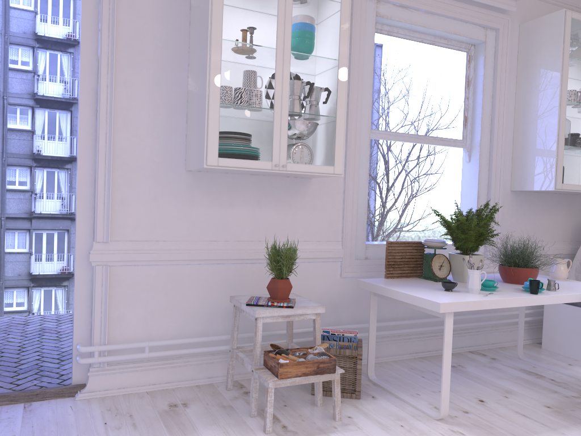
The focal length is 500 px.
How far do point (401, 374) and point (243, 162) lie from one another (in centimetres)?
172

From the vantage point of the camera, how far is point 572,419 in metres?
2.63

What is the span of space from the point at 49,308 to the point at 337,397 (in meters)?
4.33

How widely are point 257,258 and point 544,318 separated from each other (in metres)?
2.42

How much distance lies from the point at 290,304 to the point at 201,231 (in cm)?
73

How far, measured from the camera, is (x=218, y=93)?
2.55 m

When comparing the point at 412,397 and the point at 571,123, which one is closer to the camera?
the point at 412,397

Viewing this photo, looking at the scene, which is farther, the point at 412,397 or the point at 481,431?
the point at 412,397

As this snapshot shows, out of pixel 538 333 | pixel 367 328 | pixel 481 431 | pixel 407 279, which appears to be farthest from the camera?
pixel 538 333

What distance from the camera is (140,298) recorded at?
9.24ft

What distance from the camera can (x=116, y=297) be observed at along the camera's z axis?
276cm

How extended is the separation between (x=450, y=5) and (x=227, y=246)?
239 centimetres

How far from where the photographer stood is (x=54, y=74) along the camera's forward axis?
5572mm

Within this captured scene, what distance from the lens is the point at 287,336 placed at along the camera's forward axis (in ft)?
9.79

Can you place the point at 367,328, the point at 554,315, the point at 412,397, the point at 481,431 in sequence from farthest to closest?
the point at 554,315
the point at 367,328
the point at 412,397
the point at 481,431

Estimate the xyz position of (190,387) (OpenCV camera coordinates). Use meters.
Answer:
(-0.57, 0.97, 2.87)

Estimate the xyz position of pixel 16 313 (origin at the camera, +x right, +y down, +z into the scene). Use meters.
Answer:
(-3.00, 1.04, 5.52)

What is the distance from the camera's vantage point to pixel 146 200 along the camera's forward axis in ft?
9.20

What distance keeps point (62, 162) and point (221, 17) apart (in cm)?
384

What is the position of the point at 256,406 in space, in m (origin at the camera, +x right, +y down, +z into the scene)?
(-0.17, 0.94, 2.51)

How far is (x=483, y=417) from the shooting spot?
8.57 ft

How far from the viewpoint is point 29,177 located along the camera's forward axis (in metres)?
5.51

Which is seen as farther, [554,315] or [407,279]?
[554,315]
